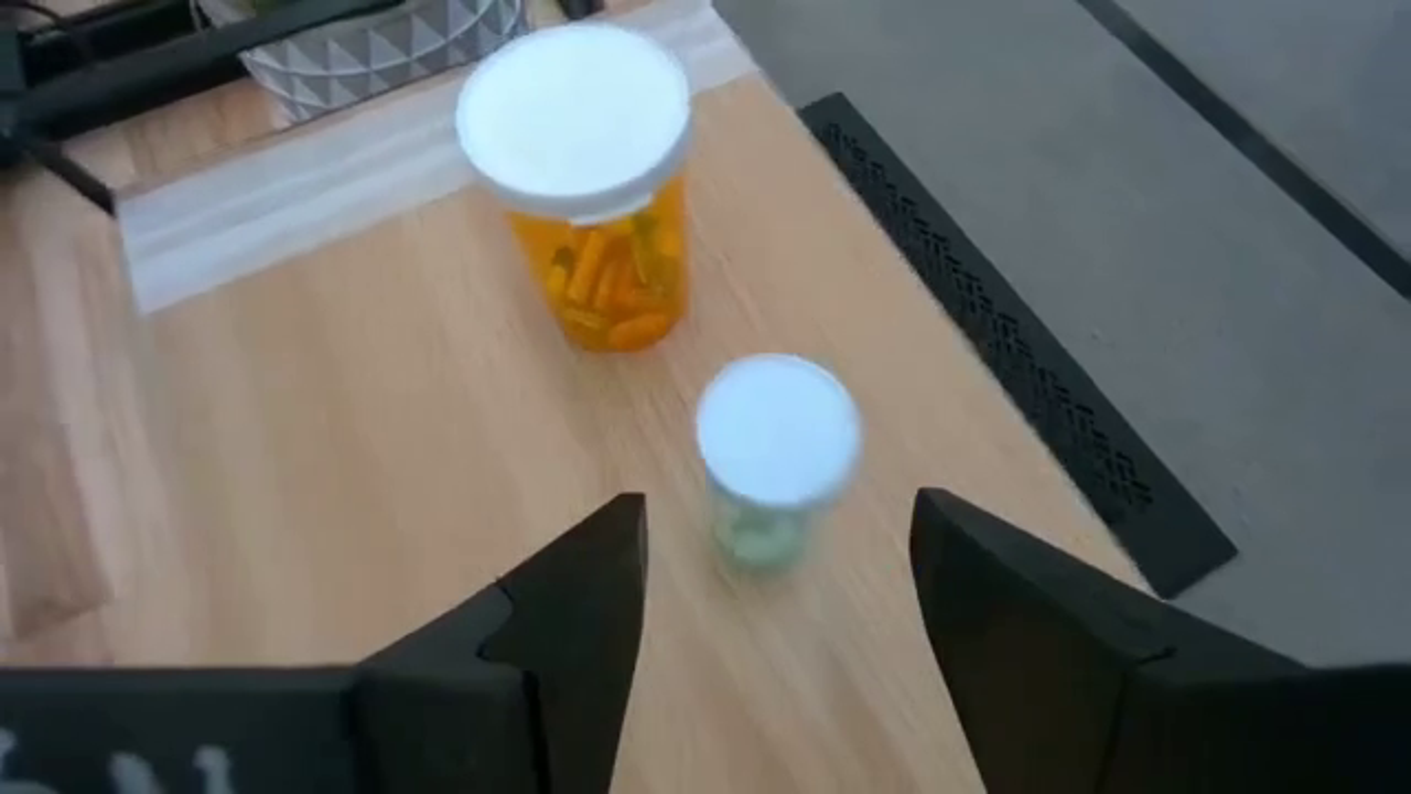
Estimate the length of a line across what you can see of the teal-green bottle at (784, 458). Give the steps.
Actual size ≈ 2.4 cm
Edge pixels: (708, 474), (863, 443)
Size in pixels = √((863 − 708)² + (474 − 443)²) = 158 px
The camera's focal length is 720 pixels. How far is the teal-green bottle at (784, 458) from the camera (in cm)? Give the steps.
Depth = focal length × actual size / size in pixels = 720 × 2.4 / 158 = 10.9 cm
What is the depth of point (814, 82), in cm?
155.3
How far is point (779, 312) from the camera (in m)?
0.19
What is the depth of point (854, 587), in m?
0.16
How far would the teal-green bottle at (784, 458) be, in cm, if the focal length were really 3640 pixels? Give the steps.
Depth = focal length × actual size / size in pixels = 3640 × 2.4 / 158 = 55.3 cm
